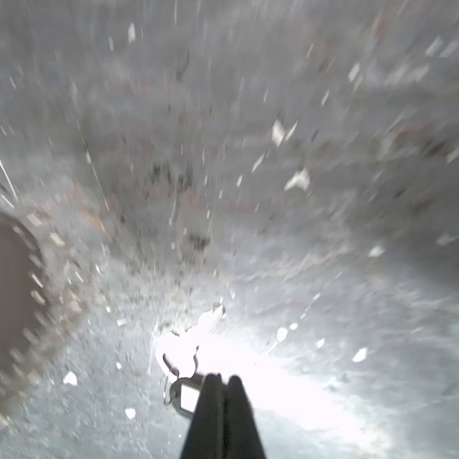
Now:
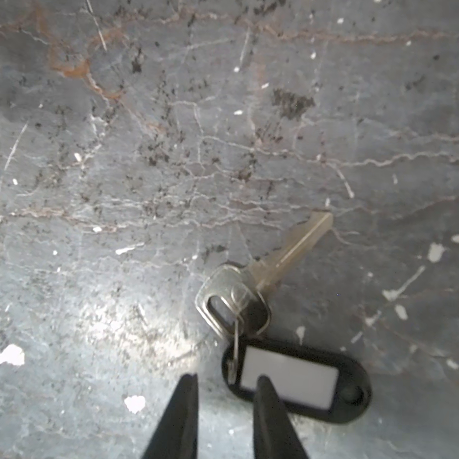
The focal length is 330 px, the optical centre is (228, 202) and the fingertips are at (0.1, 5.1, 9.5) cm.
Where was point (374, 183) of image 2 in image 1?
[244, 290]
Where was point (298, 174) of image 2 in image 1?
[204, 283]
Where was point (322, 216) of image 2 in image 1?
[218, 309]
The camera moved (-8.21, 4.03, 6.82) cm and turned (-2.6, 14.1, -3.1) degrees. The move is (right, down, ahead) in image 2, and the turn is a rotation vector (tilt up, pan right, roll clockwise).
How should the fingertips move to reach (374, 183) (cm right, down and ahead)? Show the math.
Match in image 1: (244, 290)
Lens distortion: small
Corrected for the turn = (244, 290) rotated by (2.6, -14.1, 3.1) degrees = (158, 274)
Disparity in x = 158 - 374 = -216 px
Pixels from centre = 158 - 228 = -70 px
Depth = (focal length * move right - pixels from centre * move ahead) / disparity = (330 * (-8.21) - (-70) * 6.82) / (-216) = (-2709.3 - (-477.4)) / (-216) = -2231.9 / (-216) = 10.3 cm
Right of the camera = (x - centre x) * depth / focal length = (374 - 228) * 10.3 / 330 = 4.6 cm
Down from the camera = (y - centre y) * depth / focal length = (183 - 202) * 10.3 / 330 = -0.6 cm
From the fingertips = (right, down, depth) - fingertips = (4.6, -0.6, 10.3) - (0.1, 5.1, 9.5) = (4.5, -5.7, 0.8) cm
Is that point where the fingertips would close? no
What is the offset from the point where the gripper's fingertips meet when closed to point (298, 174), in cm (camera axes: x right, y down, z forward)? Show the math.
Match in image 1: (204, 283)
Lens distortion: small
Corrected for the turn = (204, 283) rotated by (2.6, -14.1, 3.1) degrees = (116, 267)
Disparity in x = 116 - 298 = -182 px
Pixels from centre = 116 - 228 = -112 px
Depth = (focal length * move right - pixels from centre * move ahead) / disparity = (330 * (-8.21) - (-112) * 6.82) / (-182) = (-2709.3 - (-763.84)) / (-182) = -1945.46 / (-182) = 10.7 cm
Right of the camera = (x - centre x) * depth / focal length = (298 - 228) * 10.7 / 330 = 2.3 cm
Down from the camera = (y - centre y) * depth / focal length = (174 - 202) * 10.7 / 330 = -0.9 cm
From the fingertips = (right, down, depth) - fingertips = (2.3, -0.9, 10.7) - (0.1, 5.1, 9.5) = (2.2, -6.0, 1.2) cm
Is that point where the fingertips would close? no
